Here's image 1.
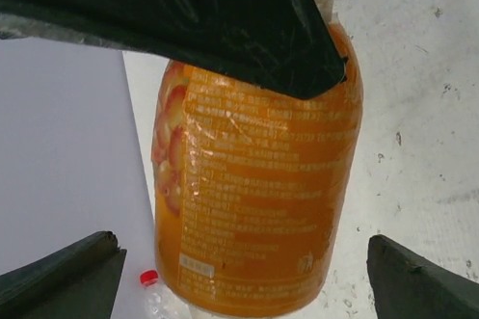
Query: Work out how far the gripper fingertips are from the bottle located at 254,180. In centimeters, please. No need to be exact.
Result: About 4 centimeters from the bottle located at 254,180.
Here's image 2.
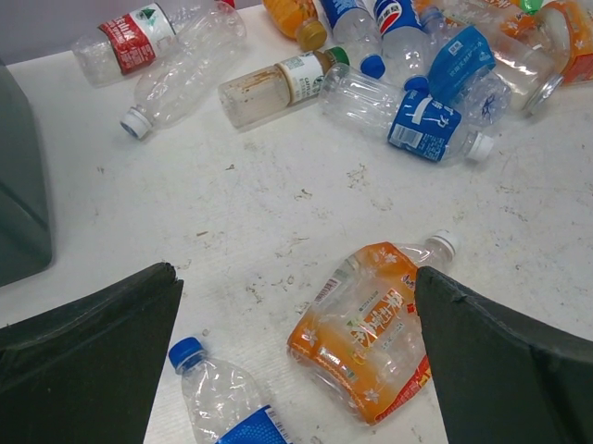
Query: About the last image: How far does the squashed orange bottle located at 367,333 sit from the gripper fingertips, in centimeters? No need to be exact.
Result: 21 centimeters, roughly.
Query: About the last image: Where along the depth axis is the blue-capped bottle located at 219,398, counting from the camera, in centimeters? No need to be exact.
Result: 34 centimeters or so.
